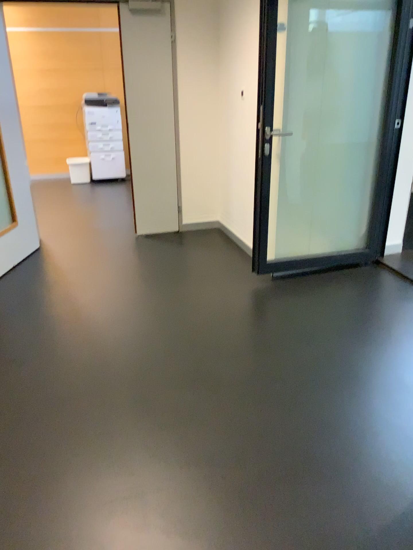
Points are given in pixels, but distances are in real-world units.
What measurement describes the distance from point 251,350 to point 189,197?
2.36 meters

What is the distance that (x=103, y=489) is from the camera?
1.70 meters

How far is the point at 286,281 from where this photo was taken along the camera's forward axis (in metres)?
3.41

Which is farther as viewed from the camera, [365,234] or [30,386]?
[365,234]

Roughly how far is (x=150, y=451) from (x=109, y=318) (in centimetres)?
123

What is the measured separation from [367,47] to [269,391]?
231 centimetres

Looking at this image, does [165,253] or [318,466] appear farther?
[165,253]

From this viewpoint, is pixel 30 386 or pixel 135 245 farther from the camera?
pixel 135 245

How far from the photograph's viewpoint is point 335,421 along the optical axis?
6.57 ft

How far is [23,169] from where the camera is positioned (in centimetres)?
382

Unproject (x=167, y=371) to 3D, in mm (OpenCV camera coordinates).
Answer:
(-198, 538, 2391)

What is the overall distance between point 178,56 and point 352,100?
1.72 metres

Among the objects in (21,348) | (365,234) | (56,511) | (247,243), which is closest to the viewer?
(56,511)

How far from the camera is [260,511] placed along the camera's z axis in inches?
62.8

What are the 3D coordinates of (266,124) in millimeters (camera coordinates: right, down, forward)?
(403, -953, 3010)

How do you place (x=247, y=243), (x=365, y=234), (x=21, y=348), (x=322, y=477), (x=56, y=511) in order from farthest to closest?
(x=247, y=243), (x=365, y=234), (x=21, y=348), (x=322, y=477), (x=56, y=511)

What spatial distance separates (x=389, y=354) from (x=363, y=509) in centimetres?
104

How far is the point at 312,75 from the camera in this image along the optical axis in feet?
9.78

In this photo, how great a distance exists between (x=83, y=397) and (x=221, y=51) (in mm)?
3245

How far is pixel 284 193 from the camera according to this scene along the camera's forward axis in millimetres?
3238

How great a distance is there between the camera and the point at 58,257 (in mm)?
4023

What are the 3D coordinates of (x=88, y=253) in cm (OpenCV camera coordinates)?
(-106, -14, 412)

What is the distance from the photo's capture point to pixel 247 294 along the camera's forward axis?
3230mm
